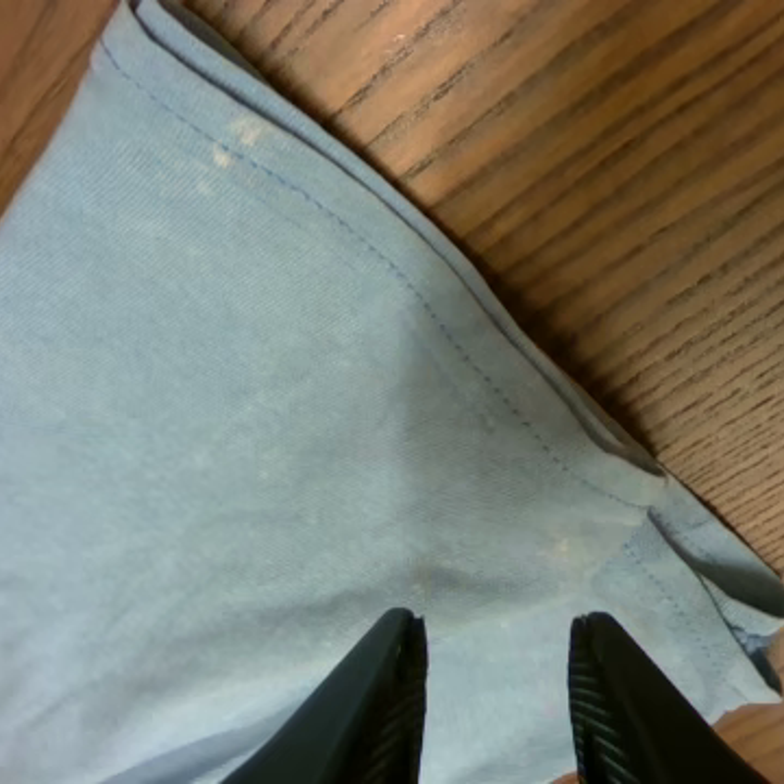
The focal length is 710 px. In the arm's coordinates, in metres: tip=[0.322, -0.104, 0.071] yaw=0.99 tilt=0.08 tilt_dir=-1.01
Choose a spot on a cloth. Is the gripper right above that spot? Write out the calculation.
Cloth: pixel (227, 436)
Where the gripper would land: (507, 378)
Gap right in the picture ≈ -0.069 m
Gap up in the picture ≈ -0.018 m
Picture right, in the arm's axes = (cos(yaw), sin(yaw)) = (cos(0.99), sin(0.99)) = (0.549, 0.836)
Picture up, in the arm's axes = (-sin(yaw), cos(yaw)) = (-0.836, 0.549)
Move = gap right * picture right + gap up * picture up = -0.069 * (0.549, 0.836) + (-0.018) * (-0.836, 0.549) = (-0.023, -0.068) m
Goal = tip + move = (0.322, -0.104) + (-0.023, -0.068) = (0.299, -0.172) m
Distance to move = sqrt((-0.023)^2 + (-0.068)^2) = 0.072 m
Lined up (within 0.02 m)? 0.072 >= 0.02, so no
